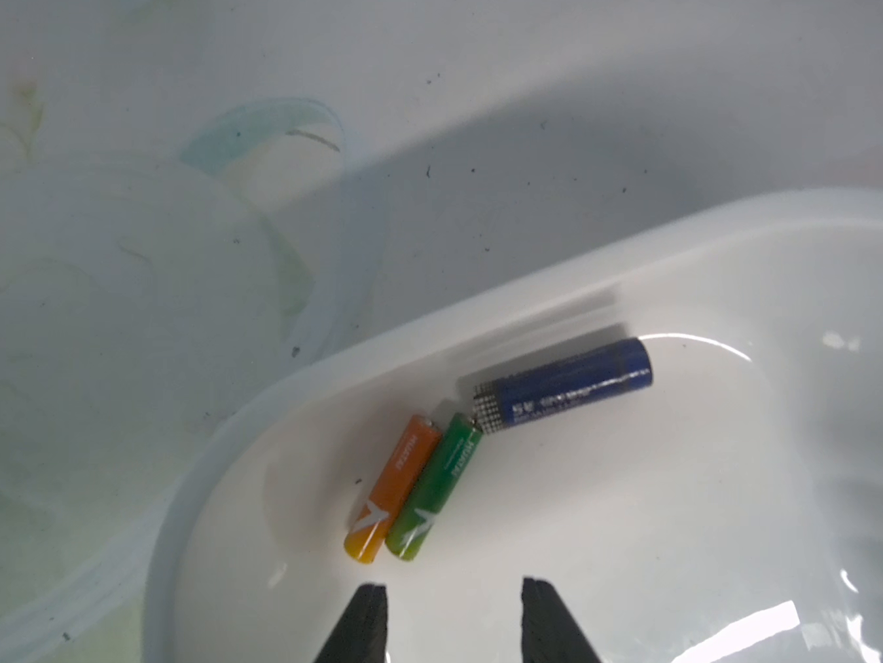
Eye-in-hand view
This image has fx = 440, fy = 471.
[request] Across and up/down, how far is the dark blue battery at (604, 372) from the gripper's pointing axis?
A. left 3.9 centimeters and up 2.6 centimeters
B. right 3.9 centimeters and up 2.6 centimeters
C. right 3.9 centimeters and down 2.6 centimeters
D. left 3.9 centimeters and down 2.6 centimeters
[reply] B. right 3.9 centimeters and up 2.6 centimeters
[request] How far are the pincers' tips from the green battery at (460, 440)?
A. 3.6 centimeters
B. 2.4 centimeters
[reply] A. 3.6 centimeters
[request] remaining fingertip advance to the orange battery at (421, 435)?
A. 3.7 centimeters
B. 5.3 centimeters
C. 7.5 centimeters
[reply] A. 3.7 centimeters
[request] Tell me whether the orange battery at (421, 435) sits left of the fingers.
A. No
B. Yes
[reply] B. Yes
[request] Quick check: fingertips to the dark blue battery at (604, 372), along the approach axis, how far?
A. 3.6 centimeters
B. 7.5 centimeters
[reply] A. 3.6 centimeters
